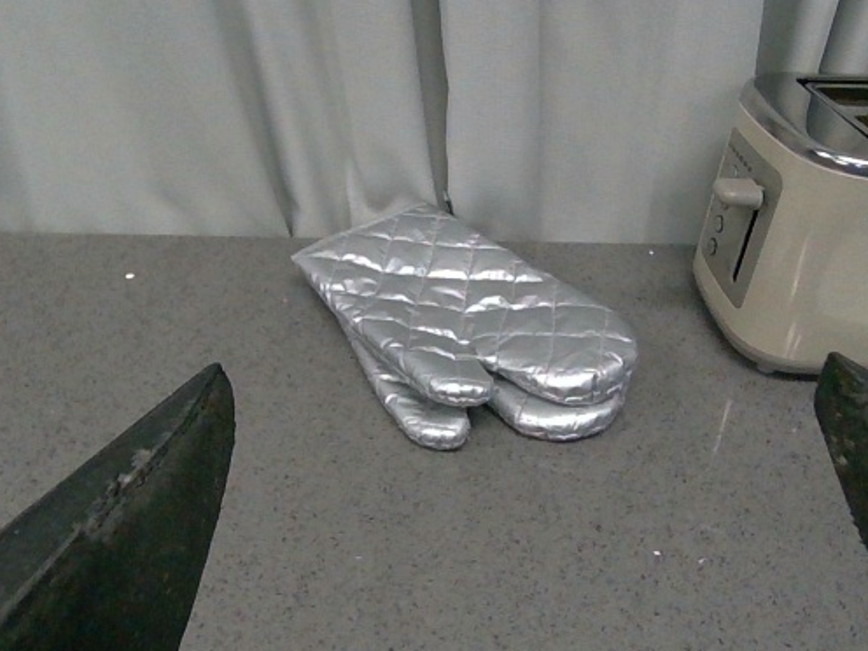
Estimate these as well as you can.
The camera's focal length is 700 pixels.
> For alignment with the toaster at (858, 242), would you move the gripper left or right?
Right
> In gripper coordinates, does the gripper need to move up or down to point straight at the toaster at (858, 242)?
Down
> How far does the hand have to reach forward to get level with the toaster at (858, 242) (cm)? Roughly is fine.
31 cm
